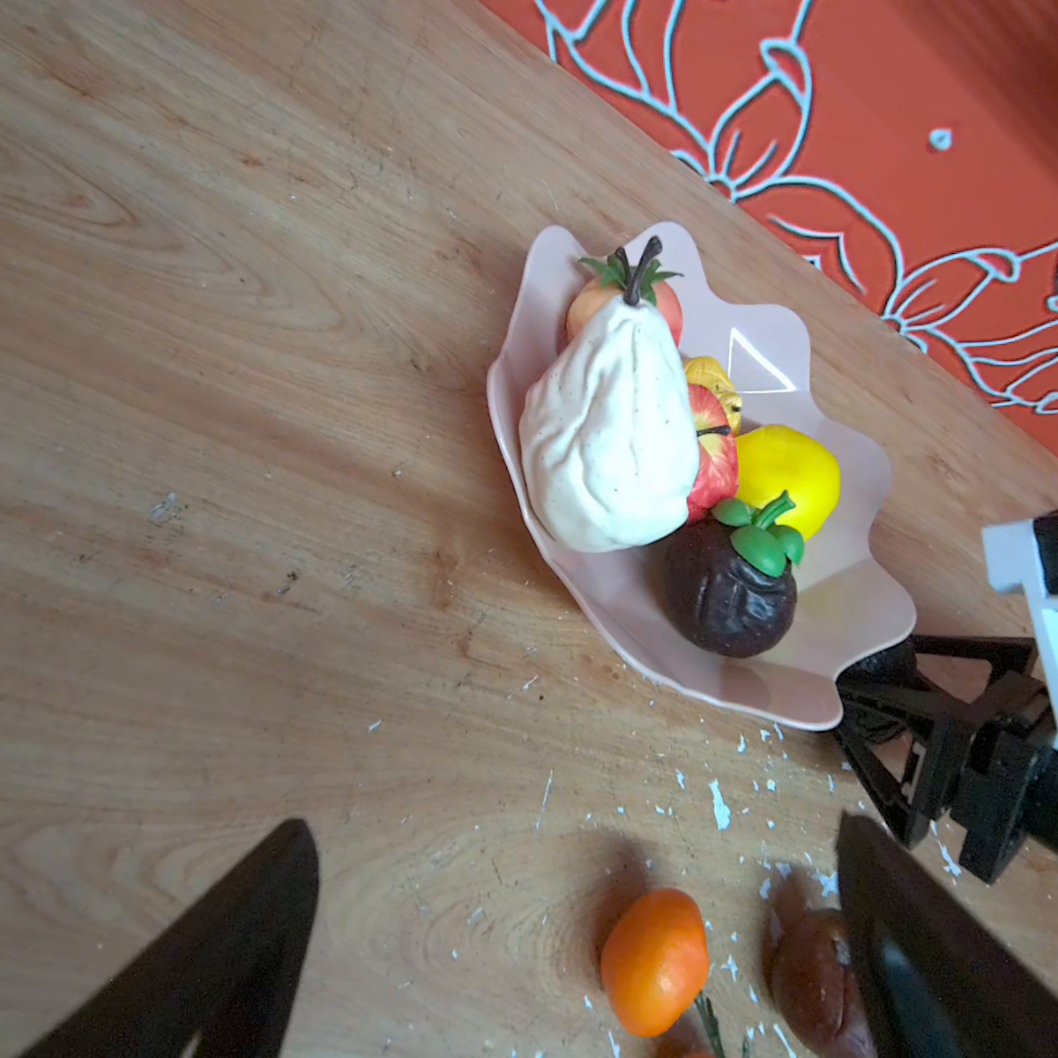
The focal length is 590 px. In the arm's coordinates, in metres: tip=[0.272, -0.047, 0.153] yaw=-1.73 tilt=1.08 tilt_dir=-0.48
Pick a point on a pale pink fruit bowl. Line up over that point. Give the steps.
Pale pink fruit bowl: at (768, 353)
Spot straight below the gripper: (359, 862)
Offset right in the picture ≈ 0.187 m
Offset up in the picture ≈ 0.256 m
Picture right, in the arm's axes = (cos(yaw), sin(yaw)) = (cos(-1.73), sin(-1.73)) = (-0.159, -0.987)
Picture up, in the arm's axes = (-sin(yaw), cos(yaw)) = (0.987, -0.159)
Move = offset right * picture right + offset up * picture up = 0.187 * (-0.159, -0.987) + 0.256 * (0.987, -0.159) = (0.223, -0.225) m
Target = tip + move = (0.272, -0.047) + (0.223, -0.225) = (0.495, -0.272) m
Length of the move = sqrt(0.223^2 + (-0.225)^2) = 0.317 m
Lined up before the move (within 0.02 m)? 0.317 >= 0.02, so no
